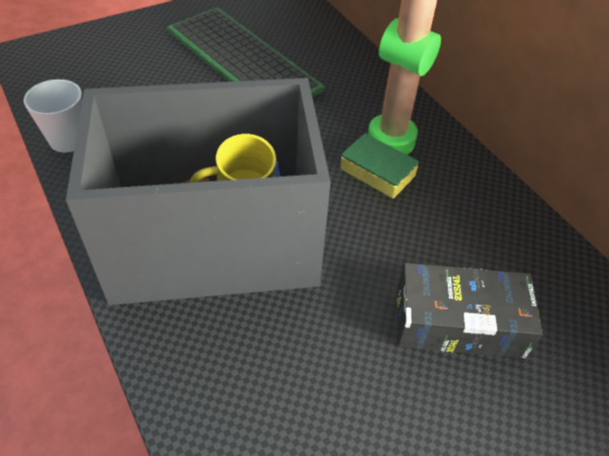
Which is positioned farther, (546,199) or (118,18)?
(118,18)

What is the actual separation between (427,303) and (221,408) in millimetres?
296

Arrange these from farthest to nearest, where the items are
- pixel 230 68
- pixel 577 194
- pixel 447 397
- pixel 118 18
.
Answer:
pixel 118 18 > pixel 230 68 > pixel 577 194 > pixel 447 397

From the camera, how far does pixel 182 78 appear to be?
1167 mm

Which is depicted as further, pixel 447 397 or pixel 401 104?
pixel 401 104

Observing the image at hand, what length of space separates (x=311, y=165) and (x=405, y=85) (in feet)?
0.941

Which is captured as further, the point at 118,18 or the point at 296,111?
the point at 118,18

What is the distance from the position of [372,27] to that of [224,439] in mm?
895

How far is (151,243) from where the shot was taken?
0.742 metres

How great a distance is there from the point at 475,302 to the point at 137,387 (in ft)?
1.478

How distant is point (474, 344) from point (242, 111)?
1.473ft

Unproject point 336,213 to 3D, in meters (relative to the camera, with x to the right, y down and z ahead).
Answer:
(0.051, -0.024, 0.958)

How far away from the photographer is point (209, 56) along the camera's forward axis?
119.2 centimetres

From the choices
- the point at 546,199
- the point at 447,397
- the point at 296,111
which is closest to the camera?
the point at 447,397

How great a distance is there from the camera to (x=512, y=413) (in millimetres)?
754

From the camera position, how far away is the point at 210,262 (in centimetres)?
78.8

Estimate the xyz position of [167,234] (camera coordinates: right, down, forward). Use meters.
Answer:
(-0.168, 0.008, 0.732)

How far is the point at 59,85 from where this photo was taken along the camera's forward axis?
1.002 m

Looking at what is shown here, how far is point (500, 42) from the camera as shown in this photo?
948 mm

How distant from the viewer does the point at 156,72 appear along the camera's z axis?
3.855 ft

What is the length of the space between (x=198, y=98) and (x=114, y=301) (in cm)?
30.5

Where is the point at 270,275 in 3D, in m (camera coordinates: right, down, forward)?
(-0.047, 0.066, 0.828)

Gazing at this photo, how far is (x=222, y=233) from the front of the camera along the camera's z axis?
0.744 meters
